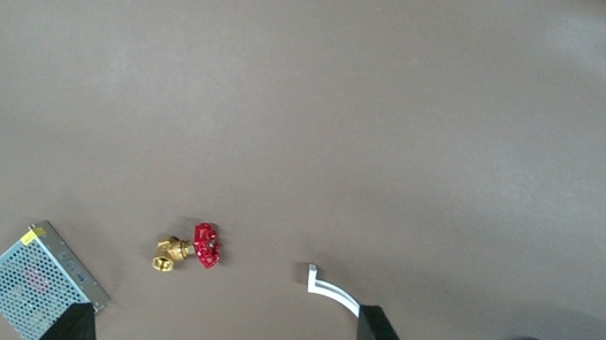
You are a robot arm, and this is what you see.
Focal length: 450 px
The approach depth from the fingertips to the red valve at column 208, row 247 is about 13 in.
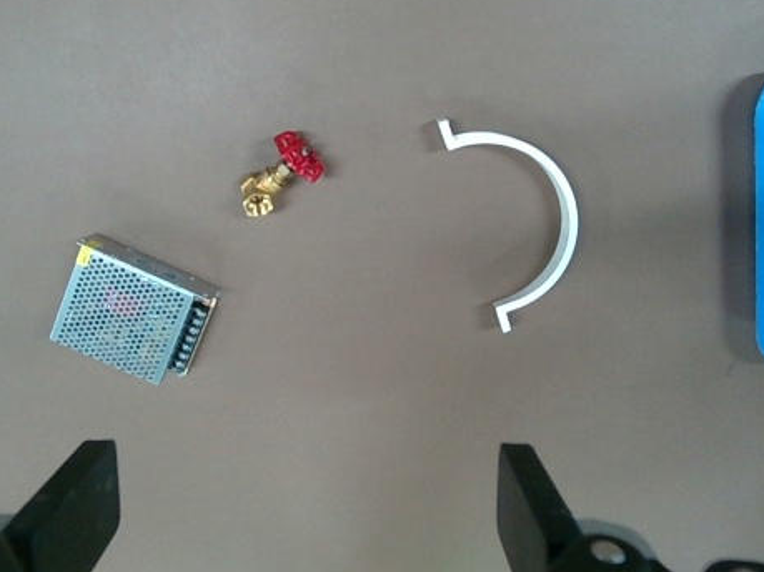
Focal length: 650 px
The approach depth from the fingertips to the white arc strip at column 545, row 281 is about 16 in.
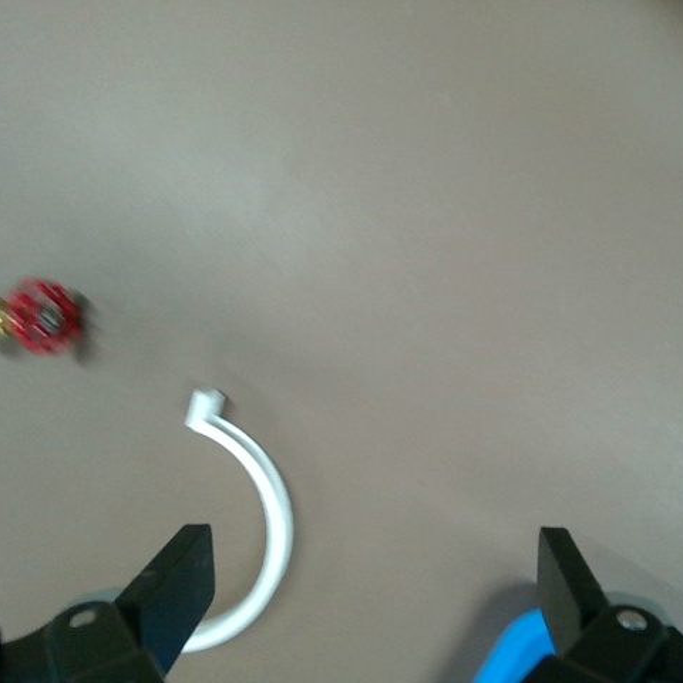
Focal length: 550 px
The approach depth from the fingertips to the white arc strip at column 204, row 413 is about 8 in.
